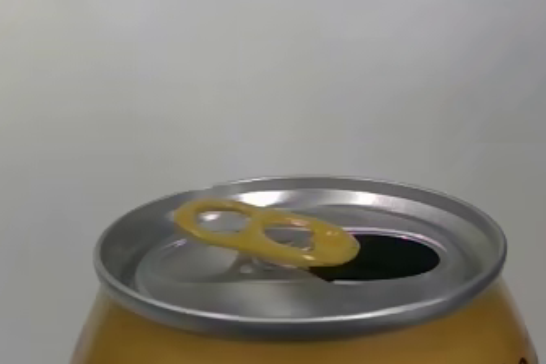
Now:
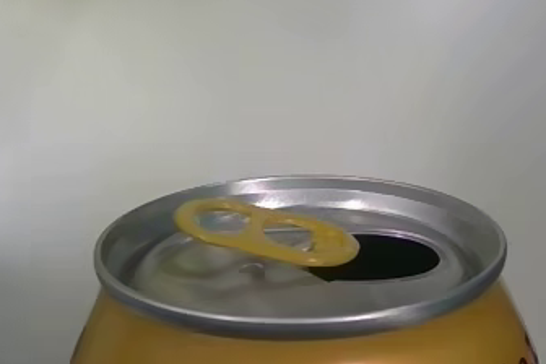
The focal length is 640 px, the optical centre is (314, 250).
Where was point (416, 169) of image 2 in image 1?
[330, 37]
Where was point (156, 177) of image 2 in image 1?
out of view
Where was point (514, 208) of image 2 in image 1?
[461, 67]
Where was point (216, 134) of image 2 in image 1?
[75, 15]
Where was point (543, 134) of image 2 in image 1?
[478, 4]
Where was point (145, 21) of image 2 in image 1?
out of view
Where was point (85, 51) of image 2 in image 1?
out of view
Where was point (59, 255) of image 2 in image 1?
out of view
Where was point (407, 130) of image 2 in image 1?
[313, 6]
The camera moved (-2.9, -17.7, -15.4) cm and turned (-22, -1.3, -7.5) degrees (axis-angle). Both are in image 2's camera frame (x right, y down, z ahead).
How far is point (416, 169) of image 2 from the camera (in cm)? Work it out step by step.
Match in image 1: (330, 37)
Lens distortion: small
With the camera's turn undone = (330, 37) rotated by (22, 1.3, 7.5) degrees = (404, -288)
Disparity in y = -288 − 169 = -457 px
Pixels from centre = -288 − 250 = -538 px
Depth = (focal length × move down − pixels from centre × move ahead) ÷ disparity = (640 × (-17.7) − (-538) × (-15.4)) ÷ (-457) = (-11328 − 8285.2) ÷ (-457) = -19613.2 ÷ (-457) = 42.9 cm
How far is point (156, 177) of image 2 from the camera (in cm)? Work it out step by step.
Match in image 1: out of view, so can't triangulate
Depth ≈ 40.4 cm
